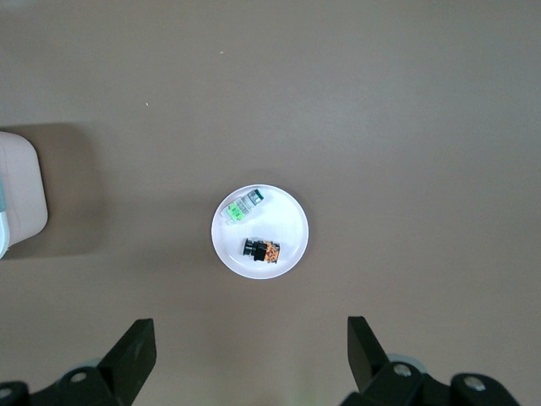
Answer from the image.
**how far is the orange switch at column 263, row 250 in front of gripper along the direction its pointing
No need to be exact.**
I'd say 44 centimeters.

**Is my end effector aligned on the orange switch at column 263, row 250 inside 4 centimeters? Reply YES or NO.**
NO

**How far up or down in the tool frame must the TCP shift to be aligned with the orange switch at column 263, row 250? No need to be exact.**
You'd move 8 centimeters down.

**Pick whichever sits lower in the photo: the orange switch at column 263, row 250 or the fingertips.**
The fingertips are lower in the photo.

